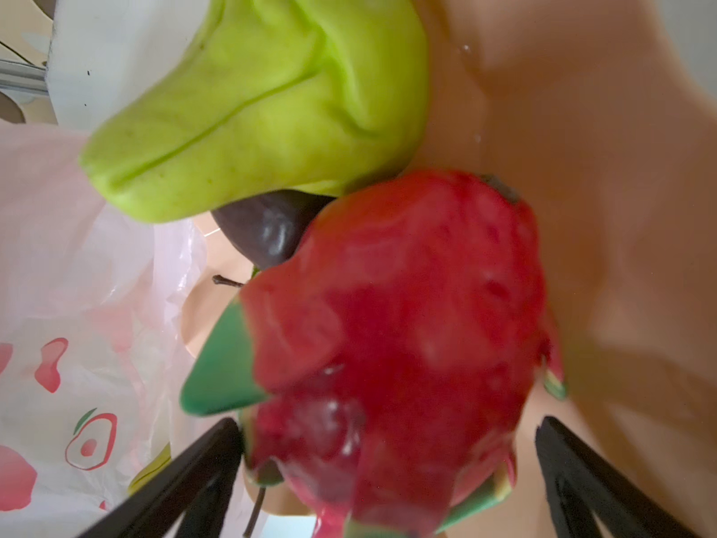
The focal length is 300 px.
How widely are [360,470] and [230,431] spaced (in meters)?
0.05

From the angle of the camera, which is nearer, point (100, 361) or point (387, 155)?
point (387, 155)

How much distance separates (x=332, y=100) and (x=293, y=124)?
1.1cm

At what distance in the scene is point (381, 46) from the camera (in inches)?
2.77

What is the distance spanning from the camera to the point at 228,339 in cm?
7.5

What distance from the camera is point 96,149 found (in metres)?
0.07

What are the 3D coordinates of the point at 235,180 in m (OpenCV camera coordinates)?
(-0.030, -0.021, 0.077)

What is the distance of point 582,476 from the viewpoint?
0.232ft

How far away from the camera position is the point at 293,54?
0.07m

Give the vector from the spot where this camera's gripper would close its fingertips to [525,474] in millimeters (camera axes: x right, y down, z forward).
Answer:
(54, 23, 12)

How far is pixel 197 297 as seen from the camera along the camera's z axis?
192mm

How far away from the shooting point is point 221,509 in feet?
0.30

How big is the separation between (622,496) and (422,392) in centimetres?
4.7

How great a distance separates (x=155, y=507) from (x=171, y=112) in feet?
0.26

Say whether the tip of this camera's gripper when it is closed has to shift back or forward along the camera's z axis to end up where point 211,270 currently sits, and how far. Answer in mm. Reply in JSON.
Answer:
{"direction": "forward", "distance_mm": 97}

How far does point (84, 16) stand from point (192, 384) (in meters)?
0.53

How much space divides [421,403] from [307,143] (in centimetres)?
6.4

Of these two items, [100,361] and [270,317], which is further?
[100,361]

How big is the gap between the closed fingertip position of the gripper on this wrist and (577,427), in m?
0.07

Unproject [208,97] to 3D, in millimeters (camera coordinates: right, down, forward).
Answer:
(-34, -37, 71)

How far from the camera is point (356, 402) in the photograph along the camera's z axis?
0.223 feet

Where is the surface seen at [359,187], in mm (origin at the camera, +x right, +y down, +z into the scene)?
(1, -23, 92)

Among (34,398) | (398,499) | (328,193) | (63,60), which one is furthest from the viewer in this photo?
(63,60)

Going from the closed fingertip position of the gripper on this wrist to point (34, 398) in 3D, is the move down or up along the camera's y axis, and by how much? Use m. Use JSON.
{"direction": "down", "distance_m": 0.062}

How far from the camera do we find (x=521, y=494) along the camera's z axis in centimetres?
10.9

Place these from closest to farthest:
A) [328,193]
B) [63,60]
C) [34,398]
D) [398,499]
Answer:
[398,499] → [328,193] → [34,398] → [63,60]

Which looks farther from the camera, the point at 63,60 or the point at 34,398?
the point at 63,60
